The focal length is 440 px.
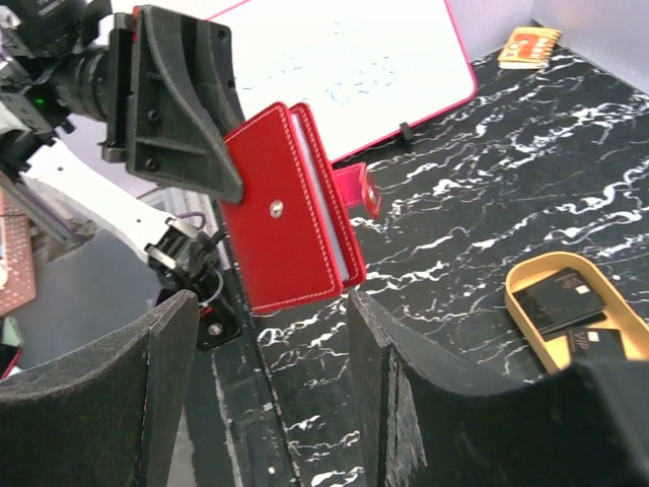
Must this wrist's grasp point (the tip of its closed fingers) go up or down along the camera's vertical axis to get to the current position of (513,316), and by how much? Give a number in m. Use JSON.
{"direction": "down", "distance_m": 0.068}

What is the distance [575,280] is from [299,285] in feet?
1.429

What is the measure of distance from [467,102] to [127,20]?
0.683 m

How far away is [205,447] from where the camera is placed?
21.29 inches

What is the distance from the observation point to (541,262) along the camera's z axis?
0.551 meters

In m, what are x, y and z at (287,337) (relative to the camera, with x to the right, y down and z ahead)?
(-0.052, 0.131, 0.610)

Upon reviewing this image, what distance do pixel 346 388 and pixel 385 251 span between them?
0.694ft

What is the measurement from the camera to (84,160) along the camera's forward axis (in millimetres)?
776

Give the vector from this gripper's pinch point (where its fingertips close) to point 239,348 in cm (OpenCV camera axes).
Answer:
(-10.3, 13.0, 47.0)

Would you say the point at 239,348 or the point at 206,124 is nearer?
the point at 206,124

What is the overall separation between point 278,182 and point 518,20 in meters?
0.896

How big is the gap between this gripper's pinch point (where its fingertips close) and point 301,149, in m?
0.102

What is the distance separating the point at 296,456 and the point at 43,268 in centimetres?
64.1

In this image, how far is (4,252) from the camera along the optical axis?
0.767 metres

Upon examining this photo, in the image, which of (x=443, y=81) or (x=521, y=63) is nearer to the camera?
(x=443, y=81)

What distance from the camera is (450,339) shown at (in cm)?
55.7

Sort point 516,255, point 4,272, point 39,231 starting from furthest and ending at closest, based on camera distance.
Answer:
point 39,231
point 4,272
point 516,255

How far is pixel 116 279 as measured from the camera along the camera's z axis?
0.760m

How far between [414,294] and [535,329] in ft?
0.506

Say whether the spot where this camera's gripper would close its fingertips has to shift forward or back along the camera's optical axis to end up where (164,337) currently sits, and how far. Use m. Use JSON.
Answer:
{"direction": "back", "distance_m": 0.045}

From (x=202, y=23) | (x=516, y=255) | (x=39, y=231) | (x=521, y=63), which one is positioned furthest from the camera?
(x=39, y=231)

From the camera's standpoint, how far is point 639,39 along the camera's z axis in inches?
28.32

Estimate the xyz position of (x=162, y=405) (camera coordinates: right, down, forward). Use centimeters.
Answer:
(-3.8, 3.8, 10.1)

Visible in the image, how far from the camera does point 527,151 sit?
0.709 m

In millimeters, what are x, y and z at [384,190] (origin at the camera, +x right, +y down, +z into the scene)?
(97, -87, 731)

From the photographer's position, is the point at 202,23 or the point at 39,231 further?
the point at 39,231

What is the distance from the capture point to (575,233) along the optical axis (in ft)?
1.984
